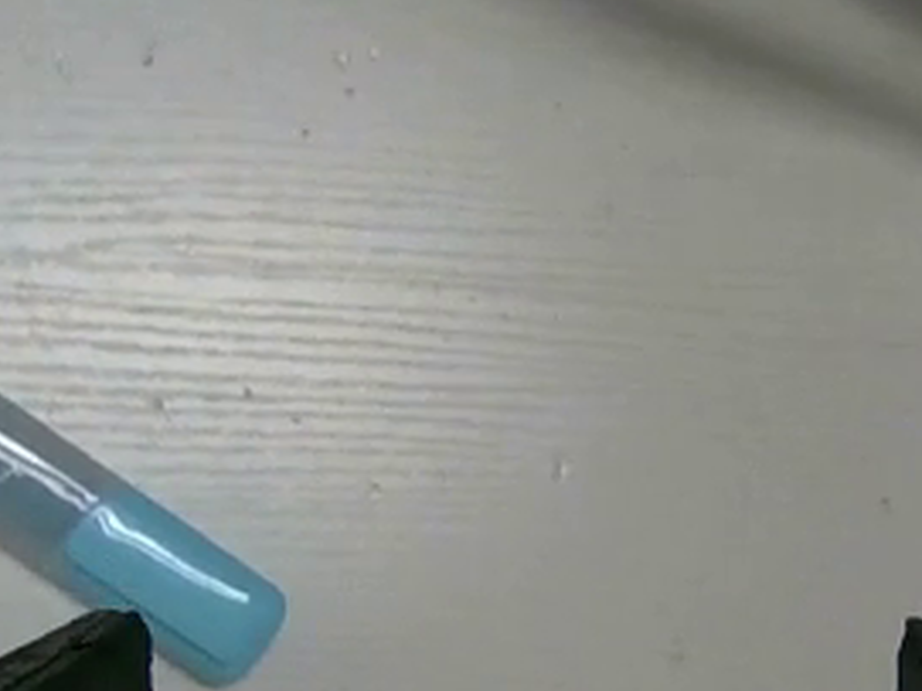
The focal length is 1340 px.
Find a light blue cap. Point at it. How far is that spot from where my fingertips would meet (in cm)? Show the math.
Where the fingertips would meet: at (514, 647), depth: about 14.9 cm
Light blue cap: at (216, 611), depth: about 26.9 cm
Forward = object depth - fingertip depth = 26.9 - 14.9 = 12.0 cm
Right of the fingertips: about -6.4 cm
Down from the fingertips: about 0.6 cm
Distance = sqrt(forward^2 + right^2 + down^2) = sqrt(12.0^2 + (-6.4)^2 + 0.6^2) = 13.6 cm
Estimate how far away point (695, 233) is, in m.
0.33
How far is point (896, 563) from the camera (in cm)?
34.5
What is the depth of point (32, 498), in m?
0.26
